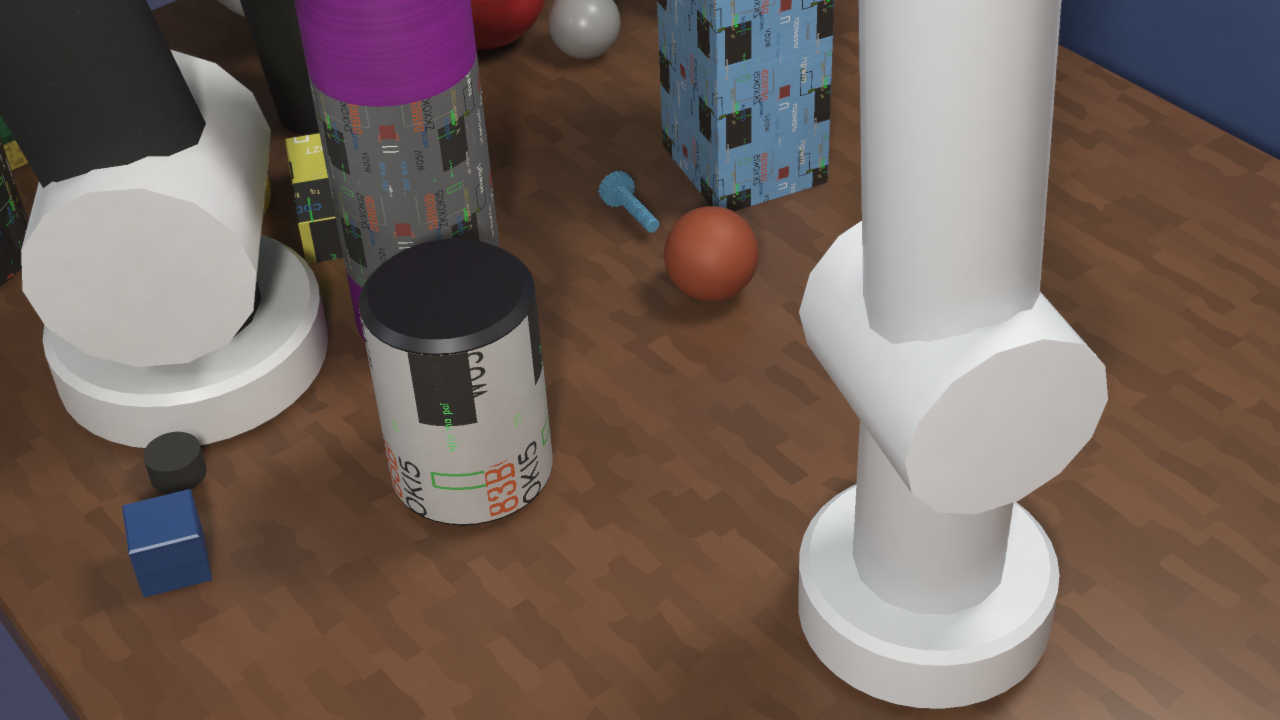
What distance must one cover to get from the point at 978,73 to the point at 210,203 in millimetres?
371

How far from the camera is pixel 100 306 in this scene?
0.802 metres

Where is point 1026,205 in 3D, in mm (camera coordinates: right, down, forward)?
(125, -50, 588)

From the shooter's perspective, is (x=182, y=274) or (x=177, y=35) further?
(x=177, y=35)

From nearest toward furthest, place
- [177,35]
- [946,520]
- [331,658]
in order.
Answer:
[946,520]
[331,658]
[177,35]

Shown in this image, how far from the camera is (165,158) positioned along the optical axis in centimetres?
78.3

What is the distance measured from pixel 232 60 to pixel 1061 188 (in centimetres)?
49.8

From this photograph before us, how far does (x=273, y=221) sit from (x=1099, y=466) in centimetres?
45.3

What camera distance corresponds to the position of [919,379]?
617 mm

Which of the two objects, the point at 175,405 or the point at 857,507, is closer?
the point at 857,507

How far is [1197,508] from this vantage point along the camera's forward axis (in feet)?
2.619

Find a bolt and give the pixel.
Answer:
(621, 194)

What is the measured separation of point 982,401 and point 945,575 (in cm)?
10.7

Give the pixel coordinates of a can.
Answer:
(458, 379)

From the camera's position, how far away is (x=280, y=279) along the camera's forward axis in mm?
887

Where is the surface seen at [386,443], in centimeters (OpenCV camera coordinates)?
(-11.1, 3.7, 79.8)

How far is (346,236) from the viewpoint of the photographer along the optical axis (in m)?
0.857

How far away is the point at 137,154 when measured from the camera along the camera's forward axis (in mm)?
776

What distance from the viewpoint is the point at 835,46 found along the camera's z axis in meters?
1.087
